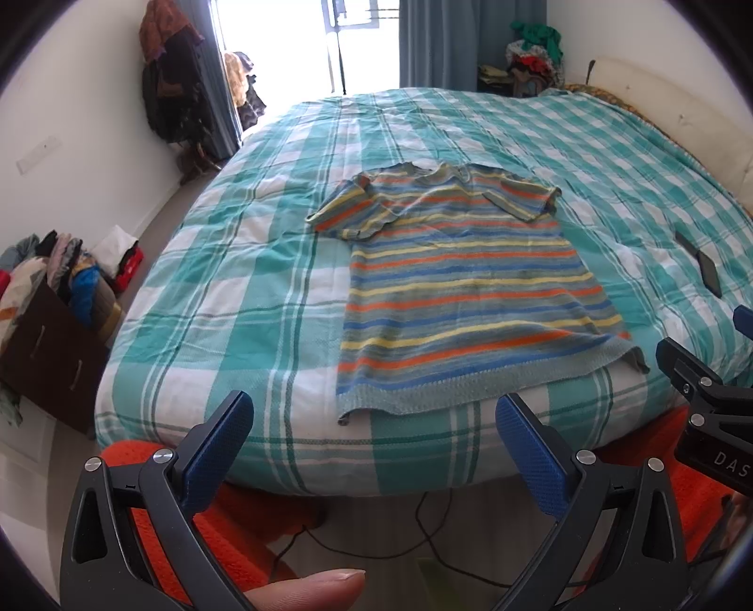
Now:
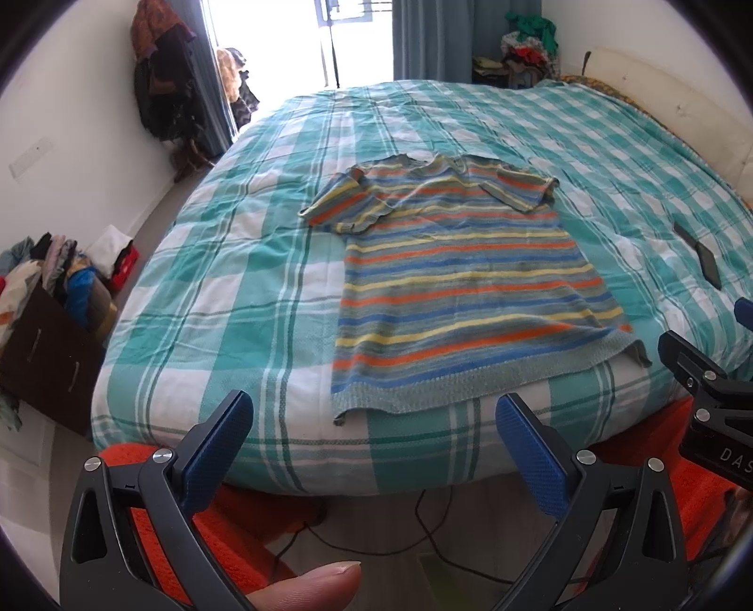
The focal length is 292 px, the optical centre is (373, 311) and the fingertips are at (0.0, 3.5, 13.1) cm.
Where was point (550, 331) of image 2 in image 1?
[550, 338]
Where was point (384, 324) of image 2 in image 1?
[388, 328]
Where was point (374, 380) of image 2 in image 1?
[378, 382]
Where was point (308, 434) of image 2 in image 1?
[312, 433]
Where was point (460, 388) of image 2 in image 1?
[461, 392]
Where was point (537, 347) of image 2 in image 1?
[536, 352]
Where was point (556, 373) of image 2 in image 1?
[555, 379]
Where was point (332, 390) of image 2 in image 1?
[336, 392]
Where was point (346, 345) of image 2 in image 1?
[350, 348]
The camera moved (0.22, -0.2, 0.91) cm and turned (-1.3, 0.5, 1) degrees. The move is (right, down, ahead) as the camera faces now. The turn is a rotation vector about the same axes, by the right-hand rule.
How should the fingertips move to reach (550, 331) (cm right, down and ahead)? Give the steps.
Match in image 1: (550, 338)
Lens distortion: too large to triangulate
Estimated depth ≈ 26.9 cm
Right of the camera ≈ 18.9 cm
Down from the camera ≈ 2.1 cm
From the fingertips = (right, down, depth) - fingertips = (18.9, 2.1, 26.9) - (0.0, 3.5, 13.1) = (18.9, -1.4, 13.8) cm
Between the fingers? no
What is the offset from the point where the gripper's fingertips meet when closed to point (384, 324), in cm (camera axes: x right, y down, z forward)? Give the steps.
Match in image 1: (388, 328)
Lens distortion: small
Without the rotation = (388, 328) rotated by (1.3, -0.5, -1) degrees = (386, 321)
Parallax in y = 321 - 324 = -3 px, too small to triangulate
Estimated depth ≈ 30.4 cm
Right of the camera = (x - centre x) × depth / focal length = (384 - 373) × 30.4 / 292 = 1.1 cm
Down from the camera = (y - centre y) × depth / focal length = (324 - 311) × 30.4 / 292 = 1.4 cm
From the fingertips = (right, down, depth) - fingertips = (1.1, 1.4, 30.4) - (0.0, 3.5, 13.1) = (1.1, -2.1, 17.3) cm
Between the fingers? no
